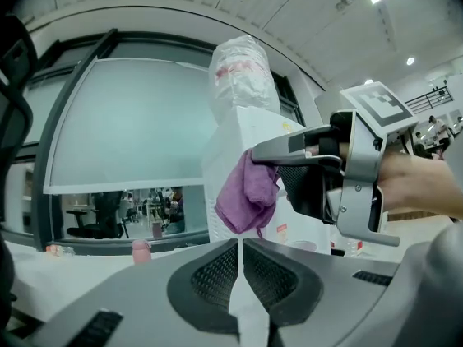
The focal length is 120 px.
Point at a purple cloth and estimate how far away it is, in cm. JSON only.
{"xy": [245, 206], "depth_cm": 14.9}
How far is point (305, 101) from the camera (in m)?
1.492
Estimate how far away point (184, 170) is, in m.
0.789
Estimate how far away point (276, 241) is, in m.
0.244
